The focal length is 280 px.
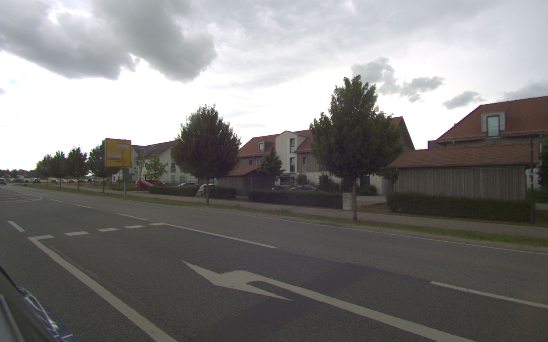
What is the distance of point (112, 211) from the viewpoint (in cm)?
1348

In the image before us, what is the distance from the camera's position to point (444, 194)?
54.8ft

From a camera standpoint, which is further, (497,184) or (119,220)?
(497,184)

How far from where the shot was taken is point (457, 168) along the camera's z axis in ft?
54.2

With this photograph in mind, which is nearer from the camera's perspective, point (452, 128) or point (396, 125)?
point (396, 125)

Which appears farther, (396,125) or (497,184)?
(497,184)

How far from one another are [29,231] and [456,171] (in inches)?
769

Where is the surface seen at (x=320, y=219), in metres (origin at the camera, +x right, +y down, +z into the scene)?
(2.61, 2.48, 14.55)

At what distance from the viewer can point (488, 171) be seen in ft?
50.9

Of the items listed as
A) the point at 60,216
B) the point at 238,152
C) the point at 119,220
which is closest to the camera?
the point at 119,220

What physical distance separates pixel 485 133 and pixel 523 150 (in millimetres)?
13632

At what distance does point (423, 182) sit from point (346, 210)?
5012mm

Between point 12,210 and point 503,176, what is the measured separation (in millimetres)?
24487

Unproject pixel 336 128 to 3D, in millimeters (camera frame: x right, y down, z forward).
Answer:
(2903, -1778, 12387)

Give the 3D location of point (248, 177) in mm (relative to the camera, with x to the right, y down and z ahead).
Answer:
(-2253, 732, 30482)

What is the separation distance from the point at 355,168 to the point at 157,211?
31.5 ft

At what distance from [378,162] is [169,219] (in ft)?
28.9

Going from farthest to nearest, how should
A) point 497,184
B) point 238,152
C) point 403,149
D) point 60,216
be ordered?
point 238,152, point 497,184, point 403,149, point 60,216

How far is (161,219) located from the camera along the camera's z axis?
417 inches

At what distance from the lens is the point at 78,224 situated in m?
9.10

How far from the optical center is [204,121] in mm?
20455

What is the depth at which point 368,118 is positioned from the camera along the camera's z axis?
40.4 ft

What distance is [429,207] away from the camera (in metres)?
16.5
